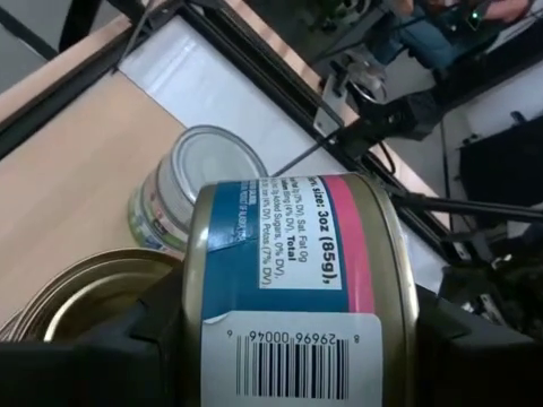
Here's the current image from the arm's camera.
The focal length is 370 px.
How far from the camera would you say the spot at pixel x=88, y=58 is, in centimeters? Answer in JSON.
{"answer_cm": 36.9}

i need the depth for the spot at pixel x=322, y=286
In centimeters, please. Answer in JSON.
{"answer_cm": 7.3}

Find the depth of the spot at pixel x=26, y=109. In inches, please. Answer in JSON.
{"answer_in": 11.7}

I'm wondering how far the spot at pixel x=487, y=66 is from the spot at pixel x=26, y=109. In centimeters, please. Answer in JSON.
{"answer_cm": 57.4}

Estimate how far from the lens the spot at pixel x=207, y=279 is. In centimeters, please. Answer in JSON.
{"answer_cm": 7.4}

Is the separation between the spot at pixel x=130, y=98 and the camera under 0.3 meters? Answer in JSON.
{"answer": false}

